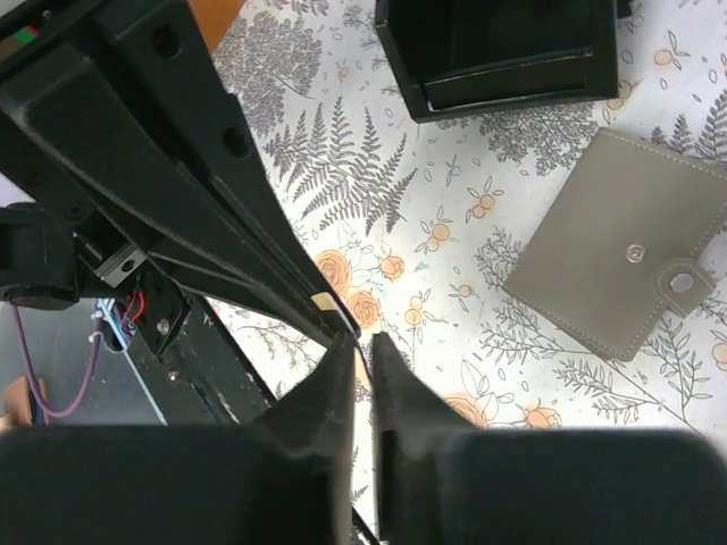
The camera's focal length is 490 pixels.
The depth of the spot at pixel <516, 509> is 0.030 metres.
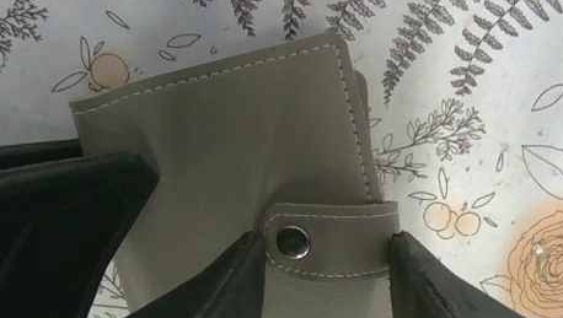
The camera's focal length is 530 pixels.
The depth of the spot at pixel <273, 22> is 0.150 metres.
